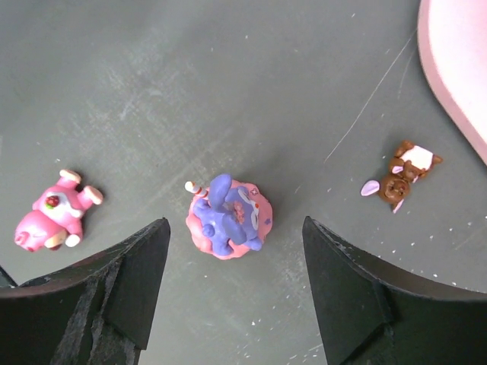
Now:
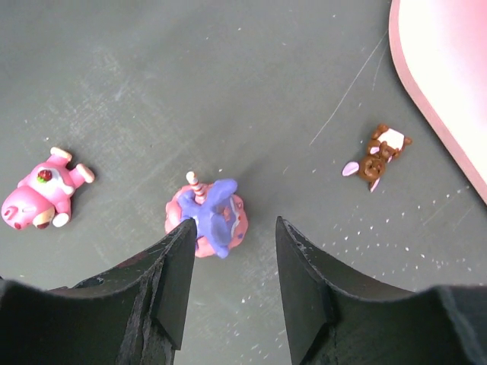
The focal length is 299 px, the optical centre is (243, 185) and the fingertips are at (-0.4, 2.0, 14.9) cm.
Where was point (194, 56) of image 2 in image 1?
[199, 70]
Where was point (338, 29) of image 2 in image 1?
[359, 30]
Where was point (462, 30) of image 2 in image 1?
out of view
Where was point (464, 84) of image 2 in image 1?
out of view
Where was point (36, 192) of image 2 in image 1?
[46, 216]
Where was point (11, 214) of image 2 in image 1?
[23, 239]
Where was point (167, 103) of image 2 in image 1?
[172, 120]
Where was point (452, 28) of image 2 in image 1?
out of view
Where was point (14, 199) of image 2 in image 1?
[26, 225]
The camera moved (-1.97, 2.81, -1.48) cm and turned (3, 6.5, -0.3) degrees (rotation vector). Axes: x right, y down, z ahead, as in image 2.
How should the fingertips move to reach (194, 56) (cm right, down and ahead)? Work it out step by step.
Same point in image 1: (199, 70)
Lens distortion: small
Without the rotation = (199, 70) rotated by (-3, -6.5, 0.3) degrees = (165, 85)
Shift in x = 165 - 194 = -29 px
Pixels from centre = 165 - 243 = -78 px
Depth = (focal length · move right - pixels from centre · move ahead) / shift = (299 · (-1.97) - (-78) · (-1.48)) / (-29) = (-589.03 - 115.44) / (-29) = -704.47 / (-29) = 24.3 cm
Right of the camera = (x - centre x) · depth / focal length = (194 - 243) · 24.3 / 299 = -4.0 cm
Down from the camera = (y - centre y) · depth / focal length = (56 - 185) · 24.3 / 299 = -10.5 cm
Offset = (right, down, depth) - fingertips = (-4.0, -10.5, 24.3) - (-0.4, 2.0, 14.9) = (-3.6, -12.5, 9.4) cm
Between the fingers? no
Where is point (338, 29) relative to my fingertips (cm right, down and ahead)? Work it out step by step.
Same point in image 1: (359, 30)
Lens distortion: small
Without the rotation = (359, 30) rotated by (-3, -6.5, 0.3) degrees = (320, 55)
Shift in y = 55 - 29 = 26 px
Pixels from centre = 55 - 185 = -130 px
Depth = (focal length · move down - pixels from centre · move ahead) / shift = (299 · 2.81 - (-130) · (-1.48)) / 26 = (840.19 - 192.4) / 26 = 647.79 / 26 = 24.9 cm
Right of the camera ≈ 8.1 cm
Down from the camera ≈ -13.1 cm
Offset = (right, down, depth) - fingertips = (8.1, -13.1, 24.9) - (-0.4, 2.0, 14.9) = (8.5, -15.1, 10.0) cm
Between the fingers? no
